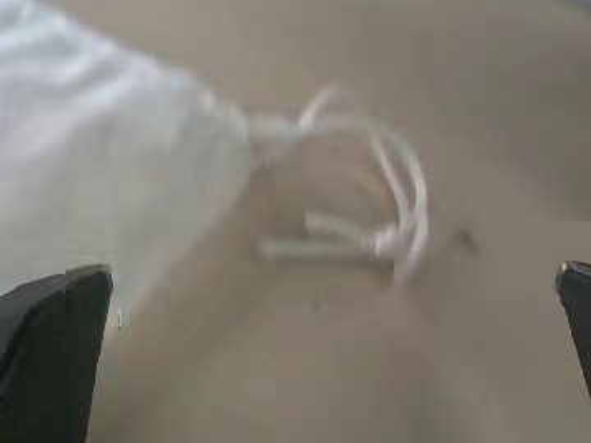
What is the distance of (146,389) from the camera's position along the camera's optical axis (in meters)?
0.114

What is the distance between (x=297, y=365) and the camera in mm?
128

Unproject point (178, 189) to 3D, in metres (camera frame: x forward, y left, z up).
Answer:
(0.152, 0.027, 0.007)

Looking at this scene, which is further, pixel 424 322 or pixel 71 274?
pixel 424 322

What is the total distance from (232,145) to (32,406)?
11.0 centimetres

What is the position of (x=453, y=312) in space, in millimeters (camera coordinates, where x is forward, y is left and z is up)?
(150, -36, -21)

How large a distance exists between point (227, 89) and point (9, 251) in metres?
0.087

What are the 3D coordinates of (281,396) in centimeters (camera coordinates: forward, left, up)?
(12.2, 0.3, -3.3)

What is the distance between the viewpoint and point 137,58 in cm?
18.6

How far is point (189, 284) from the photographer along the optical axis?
0.134m

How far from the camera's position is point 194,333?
0.126 m

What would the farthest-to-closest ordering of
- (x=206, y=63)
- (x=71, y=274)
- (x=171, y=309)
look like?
(x=206, y=63), (x=171, y=309), (x=71, y=274)

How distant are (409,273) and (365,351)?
0.093 feet

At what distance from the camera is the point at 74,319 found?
0.278 ft

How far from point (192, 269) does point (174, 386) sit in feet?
0.094

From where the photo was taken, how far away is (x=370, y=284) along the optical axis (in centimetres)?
15.0

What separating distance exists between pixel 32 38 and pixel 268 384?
0.381 ft

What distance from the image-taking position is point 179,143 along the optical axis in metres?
0.163

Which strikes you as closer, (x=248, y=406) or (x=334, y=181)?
(x=248, y=406)

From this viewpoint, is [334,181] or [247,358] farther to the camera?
[334,181]

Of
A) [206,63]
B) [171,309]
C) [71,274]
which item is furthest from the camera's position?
[206,63]

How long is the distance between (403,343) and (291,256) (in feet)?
0.103

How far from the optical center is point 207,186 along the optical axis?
15.6cm
